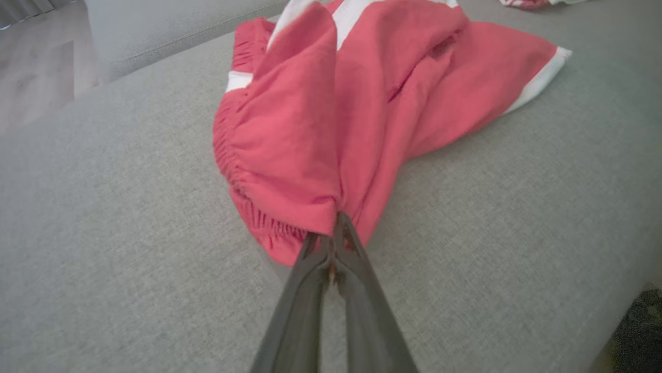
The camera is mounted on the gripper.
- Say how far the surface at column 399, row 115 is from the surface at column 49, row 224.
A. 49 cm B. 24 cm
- B.
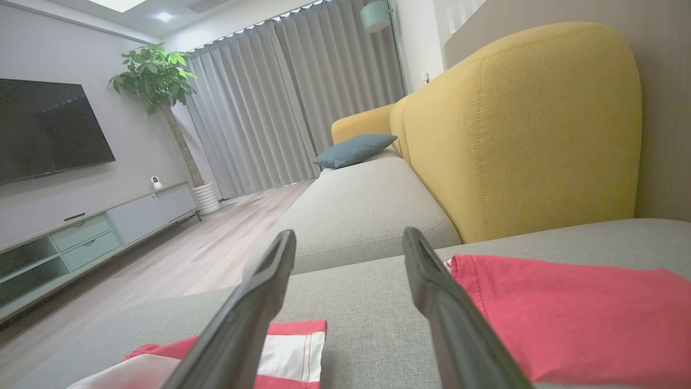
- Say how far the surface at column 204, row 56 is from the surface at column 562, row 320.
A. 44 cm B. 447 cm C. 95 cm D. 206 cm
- B.
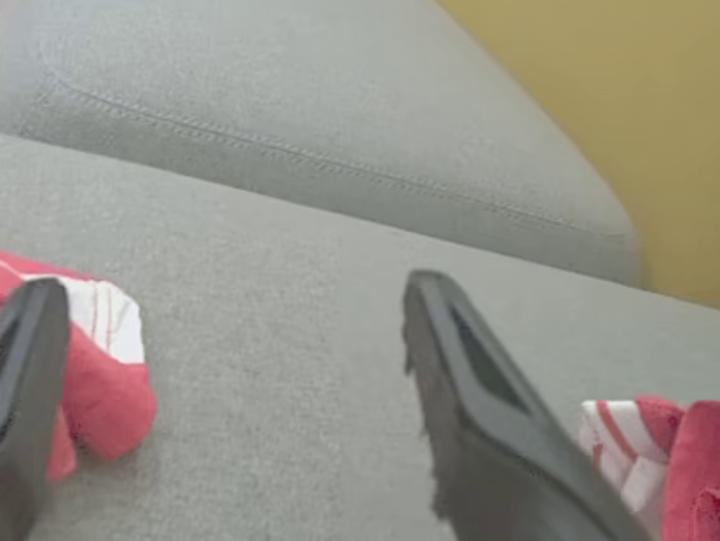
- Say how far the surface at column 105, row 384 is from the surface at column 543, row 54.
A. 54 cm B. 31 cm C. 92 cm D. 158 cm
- C.
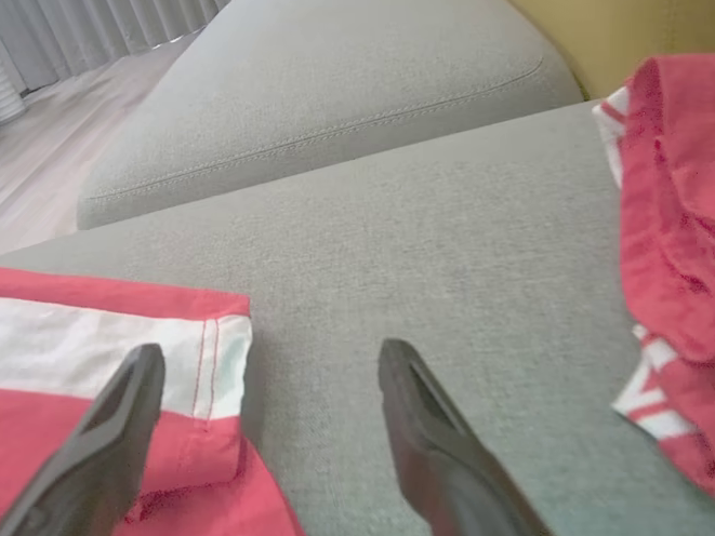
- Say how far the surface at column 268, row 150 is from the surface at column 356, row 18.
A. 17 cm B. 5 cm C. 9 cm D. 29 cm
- D.
